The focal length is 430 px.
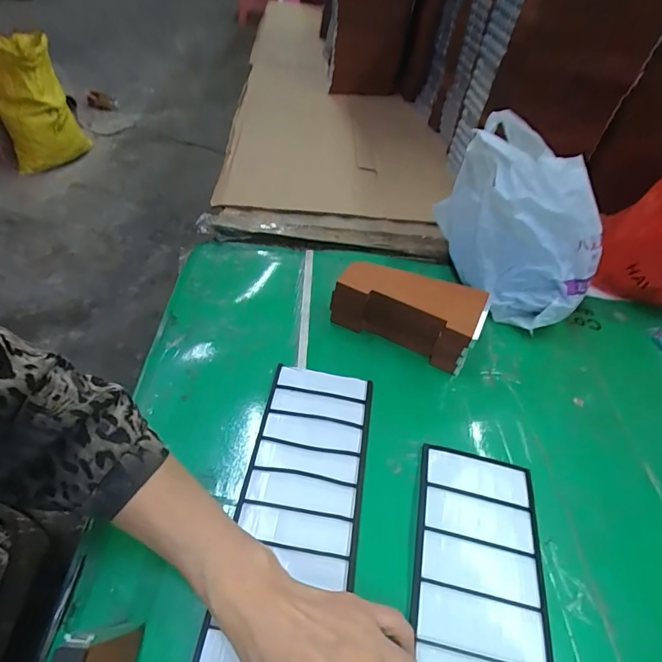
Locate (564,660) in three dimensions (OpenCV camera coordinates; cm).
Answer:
(16.1, 22.7, 29.4)

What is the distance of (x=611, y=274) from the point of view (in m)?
0.569

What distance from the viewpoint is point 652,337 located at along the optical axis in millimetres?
544

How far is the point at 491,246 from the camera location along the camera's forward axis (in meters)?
0.496

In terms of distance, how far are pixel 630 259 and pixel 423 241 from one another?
26.2 centimetres

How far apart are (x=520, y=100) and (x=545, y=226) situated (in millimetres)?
344

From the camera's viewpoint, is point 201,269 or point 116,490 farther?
point 201,269

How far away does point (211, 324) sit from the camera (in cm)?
47.3

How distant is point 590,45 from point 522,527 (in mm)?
629

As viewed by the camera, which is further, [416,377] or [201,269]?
[201,269]

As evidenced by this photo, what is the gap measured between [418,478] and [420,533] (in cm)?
5.0

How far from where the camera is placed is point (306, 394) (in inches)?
16.51

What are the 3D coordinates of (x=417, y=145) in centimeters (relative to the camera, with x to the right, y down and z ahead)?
(18.3, -39.3, 90.6)

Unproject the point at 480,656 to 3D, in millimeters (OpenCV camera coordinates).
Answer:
(102, 221, 292)

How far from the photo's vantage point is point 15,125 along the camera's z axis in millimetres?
1716

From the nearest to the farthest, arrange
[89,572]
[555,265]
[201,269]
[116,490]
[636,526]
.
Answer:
[116,490]
[89,572]
[636,526]
[555,265]
[201,269]

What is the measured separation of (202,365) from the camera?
0.440 m

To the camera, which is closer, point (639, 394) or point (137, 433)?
point (137, 433)

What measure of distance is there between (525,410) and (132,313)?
133.2cm

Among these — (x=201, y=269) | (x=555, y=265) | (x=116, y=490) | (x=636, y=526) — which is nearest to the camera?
(x=116, y=490)

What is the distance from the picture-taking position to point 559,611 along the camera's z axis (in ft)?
1.037

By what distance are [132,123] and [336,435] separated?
2590mm

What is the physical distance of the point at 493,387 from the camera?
46.0cm
